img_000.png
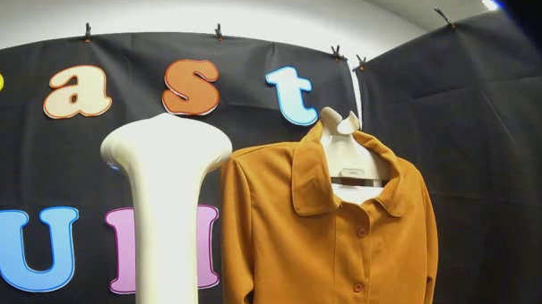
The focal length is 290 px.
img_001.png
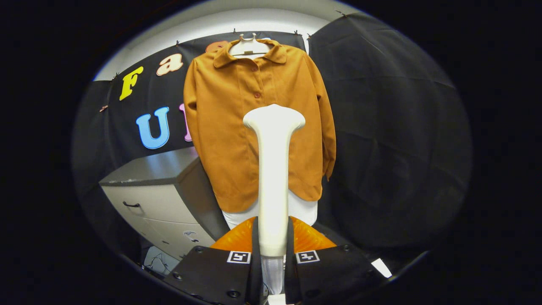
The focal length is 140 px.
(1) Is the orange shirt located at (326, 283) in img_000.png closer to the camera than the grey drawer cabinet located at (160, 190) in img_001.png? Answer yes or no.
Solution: No
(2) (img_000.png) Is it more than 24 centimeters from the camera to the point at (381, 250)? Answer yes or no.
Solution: Yes
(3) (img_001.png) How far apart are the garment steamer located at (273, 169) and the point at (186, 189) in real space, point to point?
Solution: 23.8 centimeters
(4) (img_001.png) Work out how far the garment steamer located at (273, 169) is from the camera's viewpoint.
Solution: 13.0 centimeters
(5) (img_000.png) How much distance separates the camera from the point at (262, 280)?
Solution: 36.9 centimeters
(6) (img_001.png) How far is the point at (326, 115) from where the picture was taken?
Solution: 39.6 centimeters
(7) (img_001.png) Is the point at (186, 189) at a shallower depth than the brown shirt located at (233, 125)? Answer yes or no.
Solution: Yes
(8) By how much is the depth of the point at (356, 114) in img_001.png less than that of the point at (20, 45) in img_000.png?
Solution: 10.5 centimeters
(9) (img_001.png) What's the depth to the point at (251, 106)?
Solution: 34.9 centimeters
